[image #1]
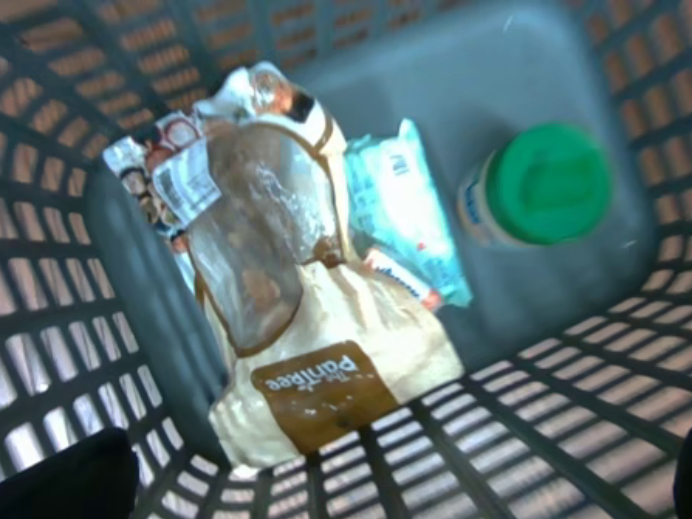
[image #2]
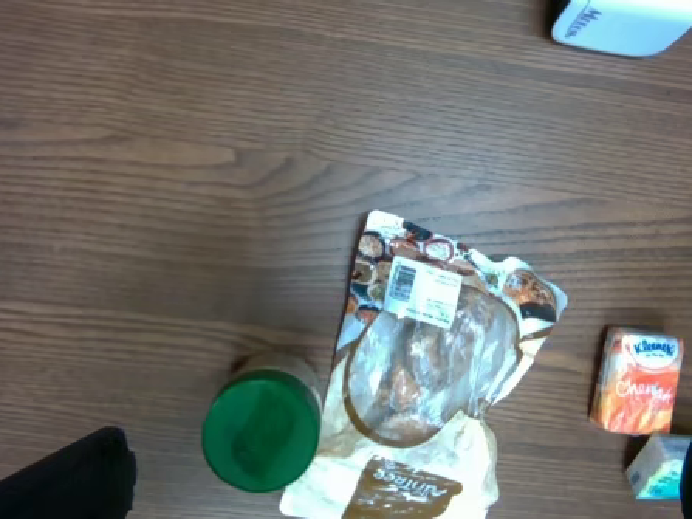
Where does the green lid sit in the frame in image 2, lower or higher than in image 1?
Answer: Lower.
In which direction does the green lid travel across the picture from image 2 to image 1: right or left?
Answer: Right.
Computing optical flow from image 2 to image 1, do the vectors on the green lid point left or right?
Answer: Right.
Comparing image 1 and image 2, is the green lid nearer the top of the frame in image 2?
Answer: No.
